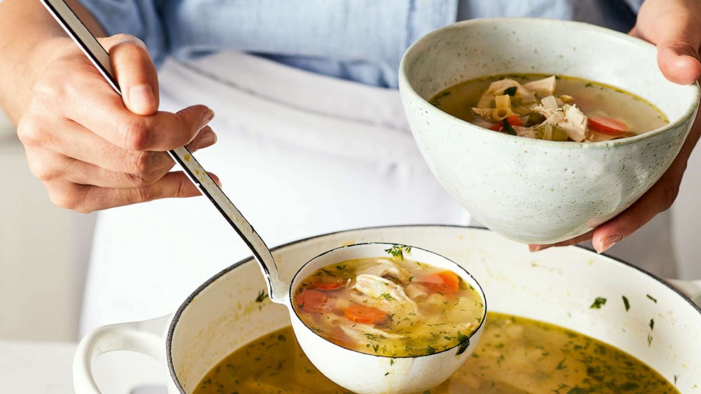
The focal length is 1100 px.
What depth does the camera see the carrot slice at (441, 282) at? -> That's 54.0 cm.
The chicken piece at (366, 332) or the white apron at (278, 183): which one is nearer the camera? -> That would be the chicken piece.
